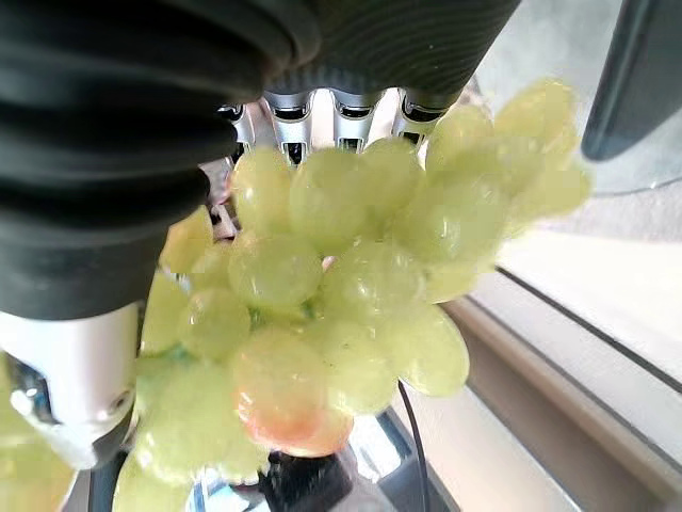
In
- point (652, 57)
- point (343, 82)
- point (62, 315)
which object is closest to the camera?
point (62, 315)

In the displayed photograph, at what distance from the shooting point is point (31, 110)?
0.040 m

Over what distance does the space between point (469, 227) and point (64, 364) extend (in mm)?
91

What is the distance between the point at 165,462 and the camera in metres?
0.086

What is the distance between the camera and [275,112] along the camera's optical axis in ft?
0.409

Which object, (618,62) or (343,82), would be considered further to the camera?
(618,62)

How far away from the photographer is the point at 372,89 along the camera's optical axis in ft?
0.299

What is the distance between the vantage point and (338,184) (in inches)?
3.51

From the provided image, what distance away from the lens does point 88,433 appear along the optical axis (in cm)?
6.7

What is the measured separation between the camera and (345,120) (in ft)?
0.394

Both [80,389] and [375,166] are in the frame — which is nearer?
[80,389]

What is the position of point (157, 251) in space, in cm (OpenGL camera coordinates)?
(-3.1, 0.4, -6.2)

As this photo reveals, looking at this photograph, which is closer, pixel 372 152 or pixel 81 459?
pixel 81 459

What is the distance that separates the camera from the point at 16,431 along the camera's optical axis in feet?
0.288

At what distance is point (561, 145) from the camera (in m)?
0.098

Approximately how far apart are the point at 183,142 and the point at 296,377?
58 mm

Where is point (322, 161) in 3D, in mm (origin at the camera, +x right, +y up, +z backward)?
(-1, 30, -91)

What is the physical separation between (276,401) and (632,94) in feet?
1.937

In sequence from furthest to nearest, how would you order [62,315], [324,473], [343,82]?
[324,473] > [343,82] > [62,315]

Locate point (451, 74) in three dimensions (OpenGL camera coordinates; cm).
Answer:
(3.1, 5.0, -8.6)

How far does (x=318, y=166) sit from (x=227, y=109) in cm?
3.0

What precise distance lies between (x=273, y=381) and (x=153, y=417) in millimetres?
32

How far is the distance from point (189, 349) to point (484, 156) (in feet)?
0.307
